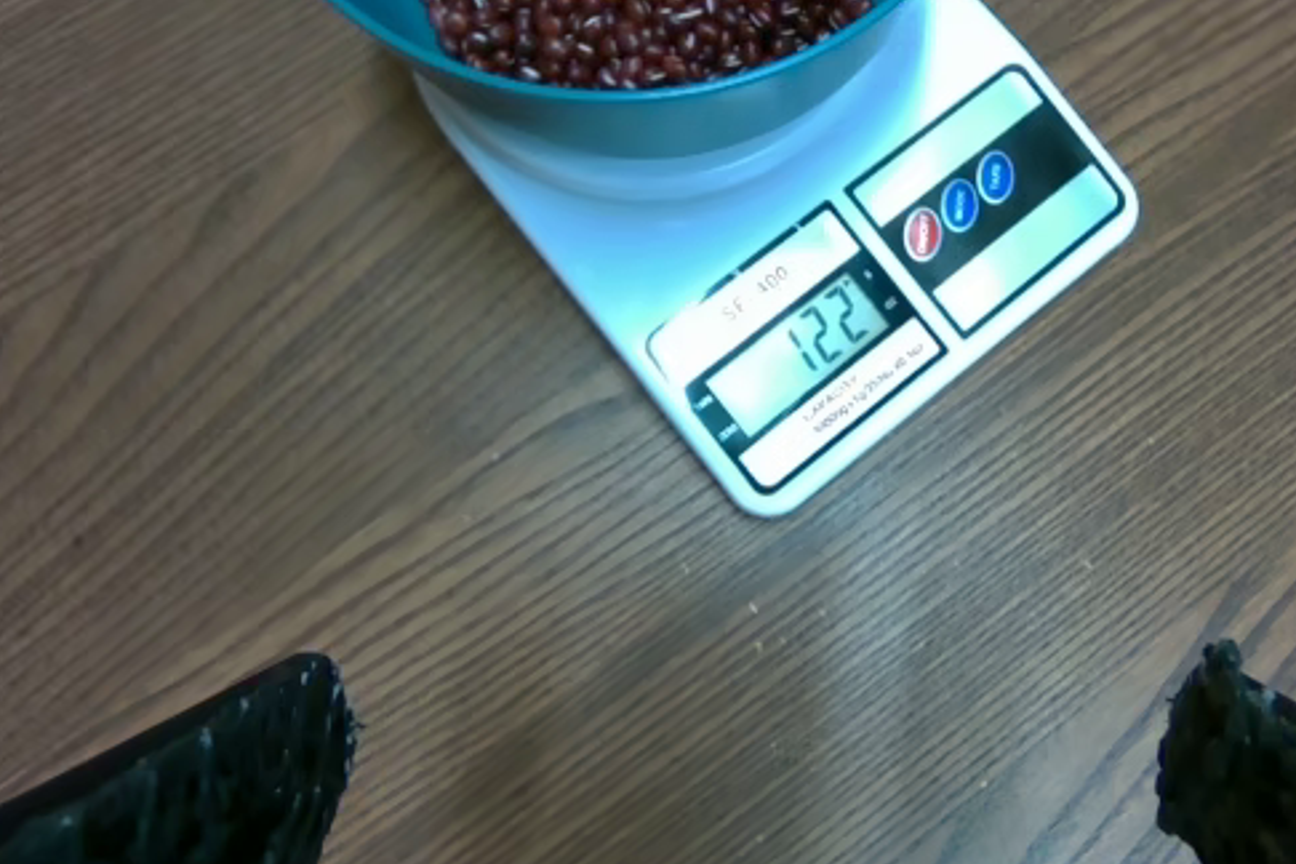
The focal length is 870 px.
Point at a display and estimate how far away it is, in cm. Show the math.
Location: (833, 326)
Endpoints: (725, 410), (868, 299)
Size in pixels = sqrt((868 - 725)**2 + (410 - 299)**2) = 181 px
True size ~ 5.2 cm
Distance = focal length * true size / size in pixels = 870 * 5.2 / 181 = 25.0 cm
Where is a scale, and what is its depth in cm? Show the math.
Location: (804, 268)
Endpoints: (588, 312), (979, 3)
Size in pixels = sqrt((979 - 588)**2 + (312 - 3)**2) = 498 px
True size ~ 15.0 cm
Distance = focal length * true size / size in pixels = 870 * 15.0 / 498 = 26.2 cm
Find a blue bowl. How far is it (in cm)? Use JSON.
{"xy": [638, 118], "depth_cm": 17.9}
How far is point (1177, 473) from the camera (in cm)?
26.0
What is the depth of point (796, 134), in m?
0.236
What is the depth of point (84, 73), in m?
0.277
